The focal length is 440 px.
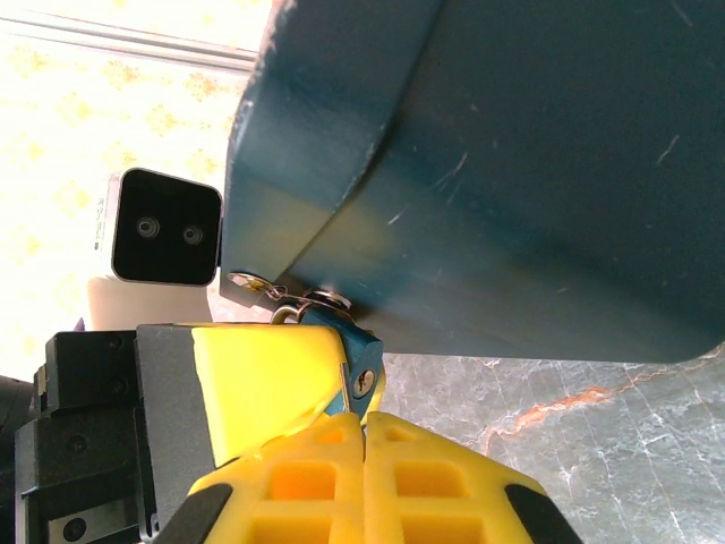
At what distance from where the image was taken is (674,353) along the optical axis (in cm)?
7.6

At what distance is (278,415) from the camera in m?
0.108

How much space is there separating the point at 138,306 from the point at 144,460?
5.8 centimetres

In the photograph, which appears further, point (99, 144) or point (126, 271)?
point (99, 144)

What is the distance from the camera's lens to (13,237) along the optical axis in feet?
2.049

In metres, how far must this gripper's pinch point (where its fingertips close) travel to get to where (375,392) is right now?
0.029

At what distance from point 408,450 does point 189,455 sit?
0.235 feet

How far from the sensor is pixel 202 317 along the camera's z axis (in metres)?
0.182

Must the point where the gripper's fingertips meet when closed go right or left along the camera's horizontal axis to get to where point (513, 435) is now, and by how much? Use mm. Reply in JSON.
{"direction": "right", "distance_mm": 67}

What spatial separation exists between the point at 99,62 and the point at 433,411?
0.768 metres

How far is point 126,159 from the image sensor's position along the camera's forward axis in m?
0.702

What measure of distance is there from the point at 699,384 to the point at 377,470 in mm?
115

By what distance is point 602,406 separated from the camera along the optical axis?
159 mm

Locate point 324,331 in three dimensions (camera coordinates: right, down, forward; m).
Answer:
(-0.011, 0.016, 0.115)

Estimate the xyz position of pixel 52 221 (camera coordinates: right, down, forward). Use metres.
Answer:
(-0.464, -0.069, 0.647)

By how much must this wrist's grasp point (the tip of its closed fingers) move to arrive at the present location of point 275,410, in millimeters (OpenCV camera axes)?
(-23, 0, 15)

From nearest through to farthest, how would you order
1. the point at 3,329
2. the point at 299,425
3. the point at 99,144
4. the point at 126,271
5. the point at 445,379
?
the point at 299,425
the point at 126,271
the point at 445,379
the point at 3,329
the point at 99,144

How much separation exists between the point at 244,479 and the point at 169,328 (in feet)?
0.241

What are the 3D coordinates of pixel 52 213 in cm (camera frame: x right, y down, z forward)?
(-46.5, -8.1, 64.9)

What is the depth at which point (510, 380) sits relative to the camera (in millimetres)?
203

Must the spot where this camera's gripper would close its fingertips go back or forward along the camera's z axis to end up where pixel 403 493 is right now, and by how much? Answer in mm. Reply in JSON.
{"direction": "back", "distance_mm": 22}

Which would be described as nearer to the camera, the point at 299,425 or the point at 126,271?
the point at 299,425

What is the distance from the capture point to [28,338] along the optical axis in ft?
2.009

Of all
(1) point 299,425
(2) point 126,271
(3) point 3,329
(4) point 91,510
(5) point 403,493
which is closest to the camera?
(5) point 403,493

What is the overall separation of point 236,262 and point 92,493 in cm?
9.2

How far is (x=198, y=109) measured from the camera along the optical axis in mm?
759

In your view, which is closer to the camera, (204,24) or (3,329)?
(3,329)
